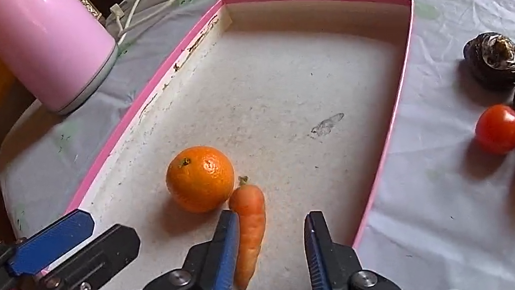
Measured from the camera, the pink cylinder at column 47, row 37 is 11.4 inches away.
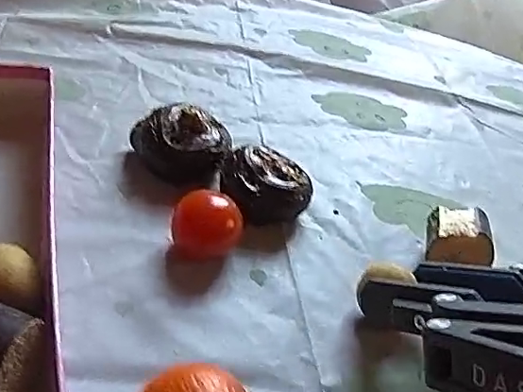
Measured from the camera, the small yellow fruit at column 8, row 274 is 6.7 inches away.
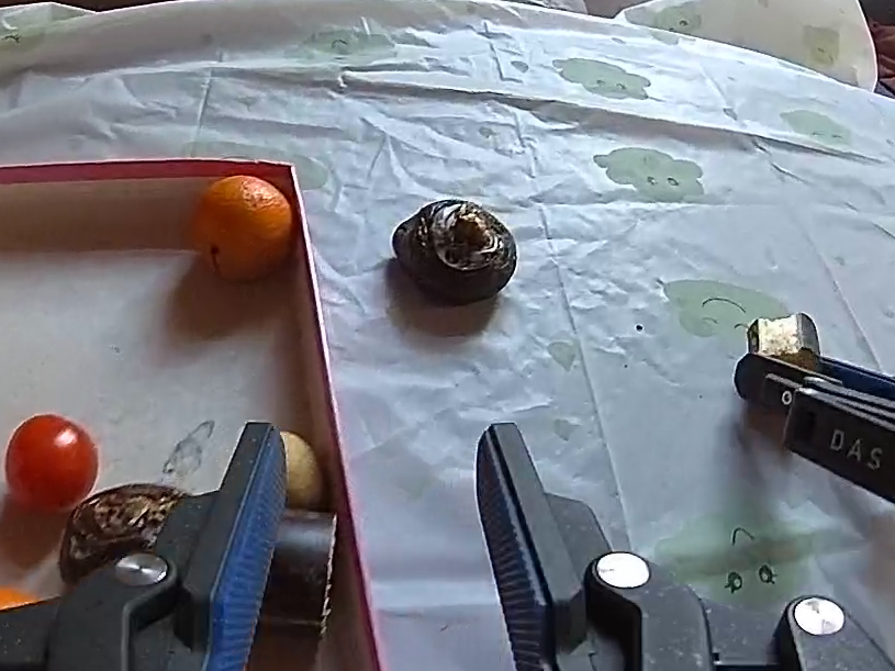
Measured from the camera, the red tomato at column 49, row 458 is 6.8 inches away.
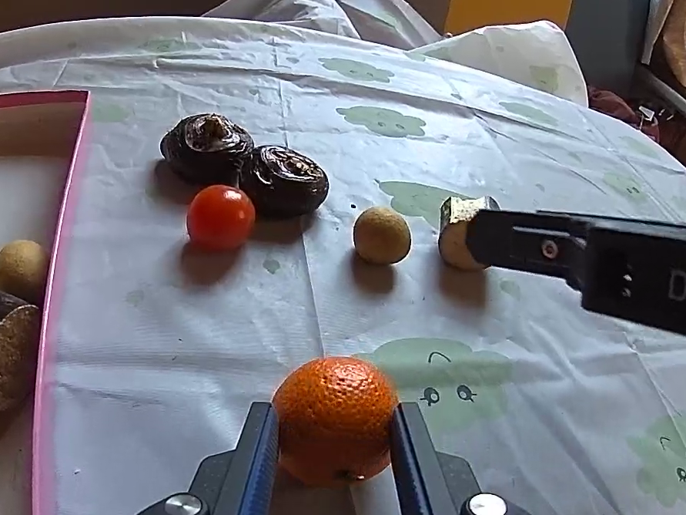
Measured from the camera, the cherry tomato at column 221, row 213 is 7.5 inches away.
